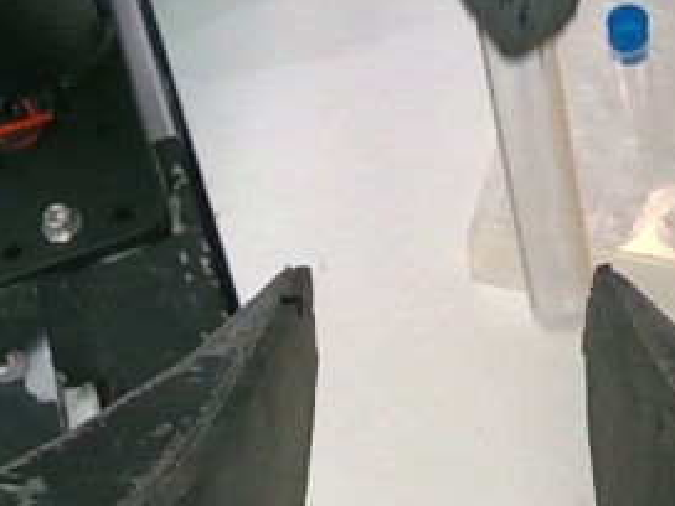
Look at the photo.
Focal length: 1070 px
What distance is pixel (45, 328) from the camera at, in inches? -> 15.1 inches
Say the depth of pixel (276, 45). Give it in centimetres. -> 43.5 centimetres
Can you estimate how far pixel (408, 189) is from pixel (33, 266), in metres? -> 0.135 metres
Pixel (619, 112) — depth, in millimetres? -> 390 millimetres
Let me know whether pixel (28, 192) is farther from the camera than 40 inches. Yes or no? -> No
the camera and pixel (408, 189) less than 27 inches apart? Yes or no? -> Yes
